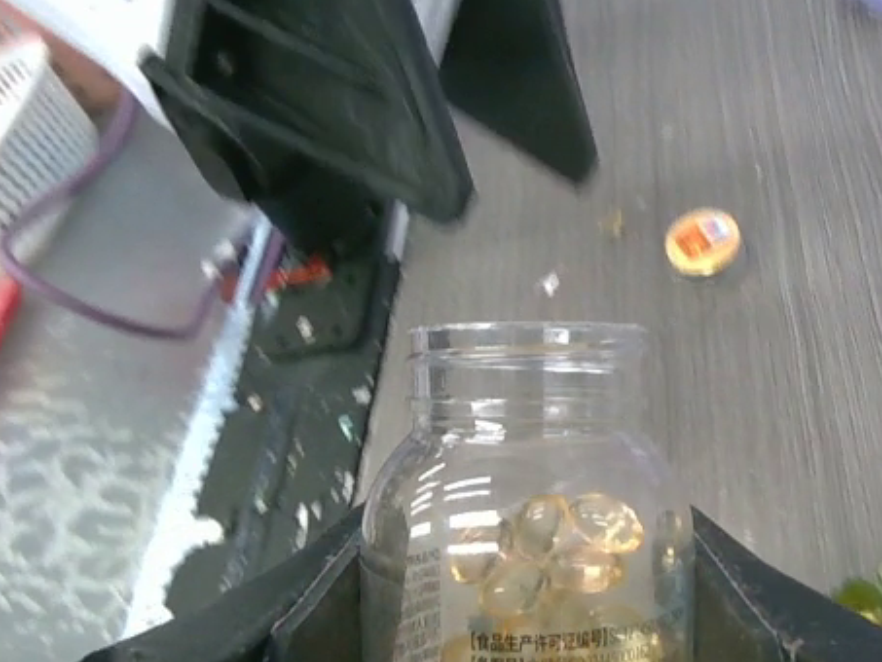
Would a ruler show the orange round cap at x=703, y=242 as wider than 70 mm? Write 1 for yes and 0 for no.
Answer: 0
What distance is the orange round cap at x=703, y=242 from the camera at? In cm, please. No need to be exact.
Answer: About 38 cm from the camera.
